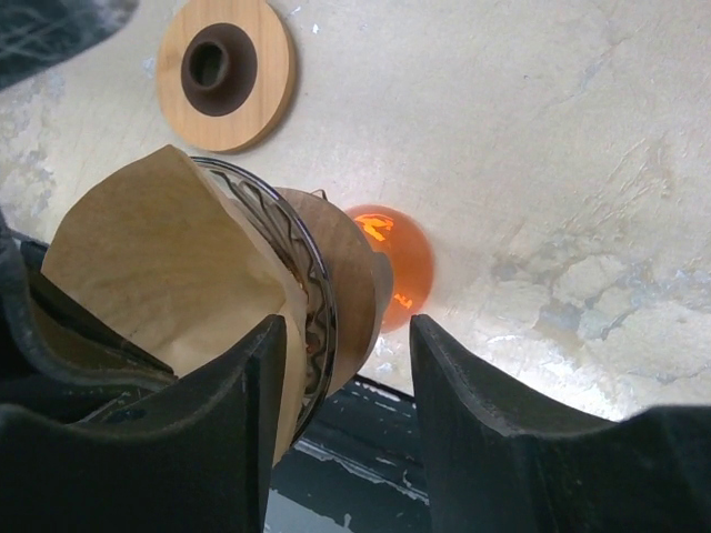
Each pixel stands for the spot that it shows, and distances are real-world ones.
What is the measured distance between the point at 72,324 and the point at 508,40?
0.294 metres

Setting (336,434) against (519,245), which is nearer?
(519,245)

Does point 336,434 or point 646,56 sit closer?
point 646,56

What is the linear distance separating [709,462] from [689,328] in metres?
0.306

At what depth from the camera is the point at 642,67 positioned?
0.927 ft

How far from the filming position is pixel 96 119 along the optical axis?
42.4cm

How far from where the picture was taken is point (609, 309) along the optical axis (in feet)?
0.972

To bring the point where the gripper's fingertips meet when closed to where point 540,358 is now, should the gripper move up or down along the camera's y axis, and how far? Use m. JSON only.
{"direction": "down", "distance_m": 0.042}

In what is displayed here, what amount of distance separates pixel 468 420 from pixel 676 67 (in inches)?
11.70

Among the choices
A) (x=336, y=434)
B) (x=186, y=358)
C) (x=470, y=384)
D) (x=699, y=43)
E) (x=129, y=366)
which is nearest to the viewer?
(x=470, y=384)

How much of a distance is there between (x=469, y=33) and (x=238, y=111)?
0.172 m

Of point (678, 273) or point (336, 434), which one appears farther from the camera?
point (336, 434)

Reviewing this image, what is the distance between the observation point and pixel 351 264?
0.182 m

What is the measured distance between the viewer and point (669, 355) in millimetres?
287

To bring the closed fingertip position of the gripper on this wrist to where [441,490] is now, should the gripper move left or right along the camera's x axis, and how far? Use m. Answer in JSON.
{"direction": "right", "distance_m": 0.019}

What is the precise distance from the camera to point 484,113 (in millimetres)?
314

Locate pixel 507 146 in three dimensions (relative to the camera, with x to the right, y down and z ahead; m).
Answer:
(0.097, -0.077, 0.311)

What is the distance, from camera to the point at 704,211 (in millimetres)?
277

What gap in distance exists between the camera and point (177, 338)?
19.6cm

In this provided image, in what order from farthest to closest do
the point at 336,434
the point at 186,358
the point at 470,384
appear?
the point at 336,434, the point at 186,358, the point at 470,384

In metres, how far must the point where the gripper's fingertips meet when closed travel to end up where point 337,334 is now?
0.019

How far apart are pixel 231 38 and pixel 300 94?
0.066 metres

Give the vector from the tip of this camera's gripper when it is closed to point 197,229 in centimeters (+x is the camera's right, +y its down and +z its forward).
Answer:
(-5.6, -3.1, 2.8)

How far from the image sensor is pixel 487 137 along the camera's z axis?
314 mm

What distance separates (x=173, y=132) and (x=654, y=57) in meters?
0.344

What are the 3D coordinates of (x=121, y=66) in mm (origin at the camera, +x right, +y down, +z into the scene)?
(-200, -171, 410)

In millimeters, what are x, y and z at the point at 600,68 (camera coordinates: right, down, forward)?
(147, -119, 290)
